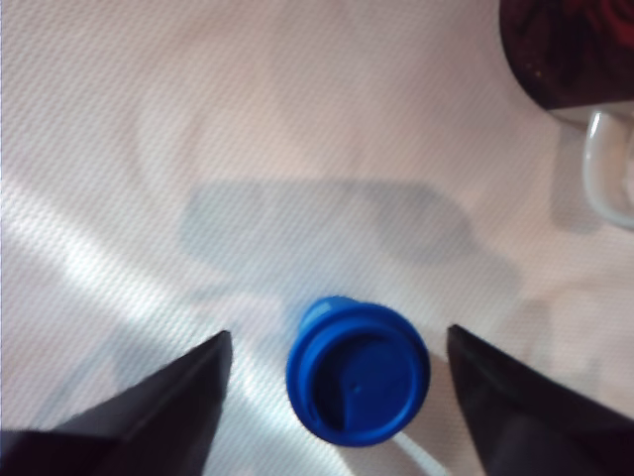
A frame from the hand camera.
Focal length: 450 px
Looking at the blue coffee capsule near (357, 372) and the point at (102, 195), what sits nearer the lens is the blue coffee capsule near (357, 372).
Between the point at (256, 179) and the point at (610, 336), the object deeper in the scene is the point at (610, 336).
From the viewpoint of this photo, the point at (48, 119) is 13.0 cm away.
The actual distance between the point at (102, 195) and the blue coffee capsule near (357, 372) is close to 9.2 cm.
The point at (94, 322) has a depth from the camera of 14.0 cm.
